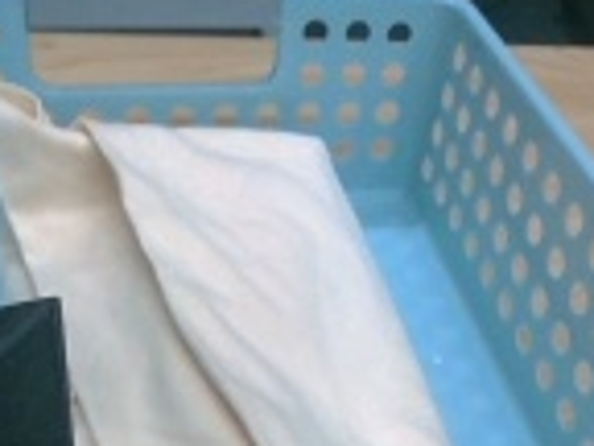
the cream cloth at (282, 390) depth value ... 21.7 cm.
the point at (414, 68) distance from lens ... 32.7 cm.
nearest pick (the point at (212, 315), the point at (356, 14)) ... The point at (212, 315).
distance camera to the point at (208, 163) ... 28.5 cm.
